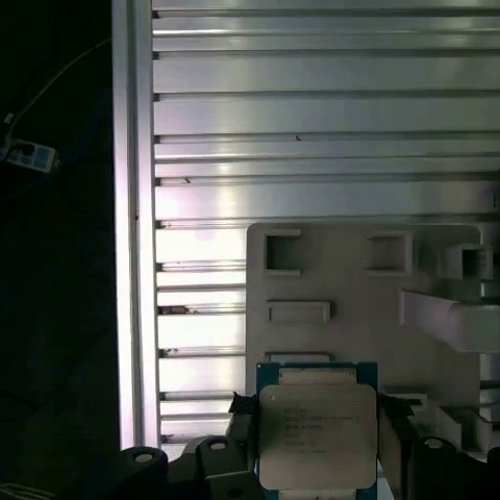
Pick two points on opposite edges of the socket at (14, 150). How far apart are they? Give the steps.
True size ~ 7.4 cm
Edge pixels: (11, 164), (18, 139)
Apparent size = sqrt((18 - 11)**2 + (164 - 139)**2) = 26 px
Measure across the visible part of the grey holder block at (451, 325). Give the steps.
True size ~ 2.8 cm
Edge pixels: (448, 344), (455, 301)
Apparent size = sqrt((455 - 448)**2 + (344 - 301)**2) = 44 px
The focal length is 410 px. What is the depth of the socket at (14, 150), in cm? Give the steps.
Depth = focal length * true size / apparent size = 410 * 7.4 / 26 = 116.7 cm
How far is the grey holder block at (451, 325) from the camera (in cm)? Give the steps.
Depth = focal length * true size / apparent size = 410 * 2.8 / 44 = 26.1 cm
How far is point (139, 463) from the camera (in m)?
0.103
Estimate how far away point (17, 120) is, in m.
1.176
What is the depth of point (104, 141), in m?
1.180
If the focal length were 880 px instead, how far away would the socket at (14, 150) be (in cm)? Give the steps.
Depth = focal length * true size / apparent size = 880 * 7.4 / 26 = 250.5 cm
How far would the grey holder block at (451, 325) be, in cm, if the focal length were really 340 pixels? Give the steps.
Depth = focal length * true size / apparent size = 340 * 2.8 / 44 = 21.6 cm
